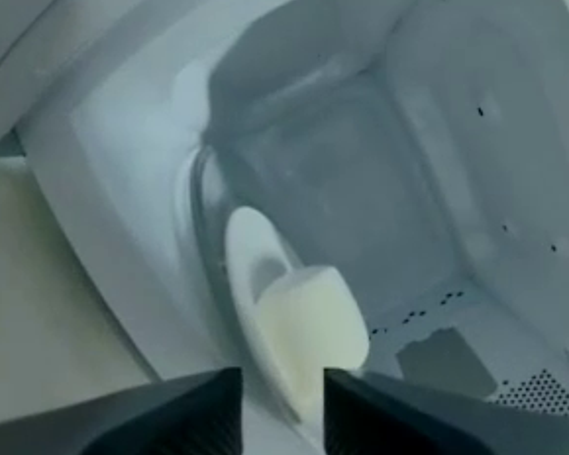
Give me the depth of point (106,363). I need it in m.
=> 0.116 m
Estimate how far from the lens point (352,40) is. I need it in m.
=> 0.216 m
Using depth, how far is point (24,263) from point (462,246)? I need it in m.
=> 0.375 m
